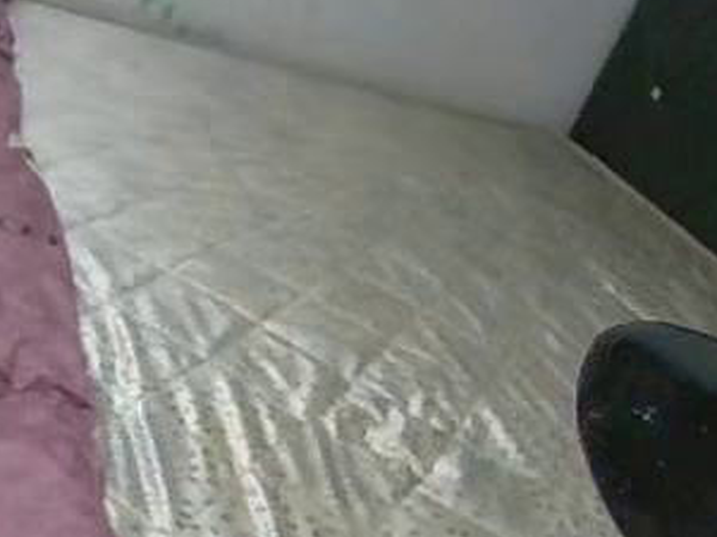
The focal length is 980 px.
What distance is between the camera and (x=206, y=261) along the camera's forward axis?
0.894 metres

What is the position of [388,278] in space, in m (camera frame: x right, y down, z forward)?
(0.029, 0.010, 1.023)

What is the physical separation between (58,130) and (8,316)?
1.302ft

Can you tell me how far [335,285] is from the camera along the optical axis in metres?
0.957

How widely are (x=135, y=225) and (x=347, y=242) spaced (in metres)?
0.257

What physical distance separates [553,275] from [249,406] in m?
0.601

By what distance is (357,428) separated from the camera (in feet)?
2.491

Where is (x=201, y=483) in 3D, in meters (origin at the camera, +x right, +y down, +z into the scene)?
(-0.102, 0.141, 0.627)

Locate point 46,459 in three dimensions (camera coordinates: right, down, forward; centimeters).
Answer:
(-18.0, 11.1, 54.3)

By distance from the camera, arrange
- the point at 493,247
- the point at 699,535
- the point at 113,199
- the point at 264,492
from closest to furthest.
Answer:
the point at 699,535 → the point at 264,492 → the point at 113,199 → the point at 493,247

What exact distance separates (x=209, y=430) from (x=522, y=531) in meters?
0.244

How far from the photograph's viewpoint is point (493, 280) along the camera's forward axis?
1133 millimetres

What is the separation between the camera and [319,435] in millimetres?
731

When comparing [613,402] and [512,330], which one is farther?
[512,330]

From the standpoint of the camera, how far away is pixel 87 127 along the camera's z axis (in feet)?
3.425

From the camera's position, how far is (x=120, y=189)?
94.9cm

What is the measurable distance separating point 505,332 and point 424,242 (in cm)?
17.4

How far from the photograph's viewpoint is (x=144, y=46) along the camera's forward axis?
135.7 cm

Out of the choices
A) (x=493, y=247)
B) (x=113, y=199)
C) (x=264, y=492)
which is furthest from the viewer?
(x=493, y=247)

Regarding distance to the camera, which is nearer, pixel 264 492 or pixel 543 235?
pixel 264 492

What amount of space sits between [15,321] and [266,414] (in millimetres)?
198

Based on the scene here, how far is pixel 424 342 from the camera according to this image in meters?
0.928

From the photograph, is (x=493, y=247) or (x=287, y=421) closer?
(x=287, y=421)
